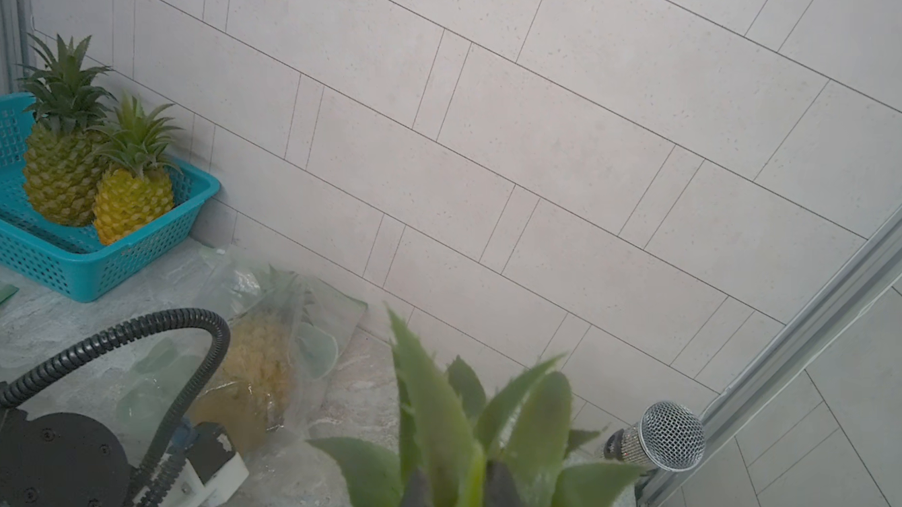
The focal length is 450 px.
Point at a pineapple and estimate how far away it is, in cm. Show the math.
Location: (64, 165)
Opposite edges: (66, 225), (67, 41)
Span in the image = sqrt((67 - 66)^2 + (225 - 41)^2) = 184 px
Actual span: about 23.8 cm
Distance = focal length * actual span / span in the image = 450 * 23.8 / 184 = 58.2 cm
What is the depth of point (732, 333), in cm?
61.1
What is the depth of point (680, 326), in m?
0.631
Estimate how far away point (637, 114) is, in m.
0.532
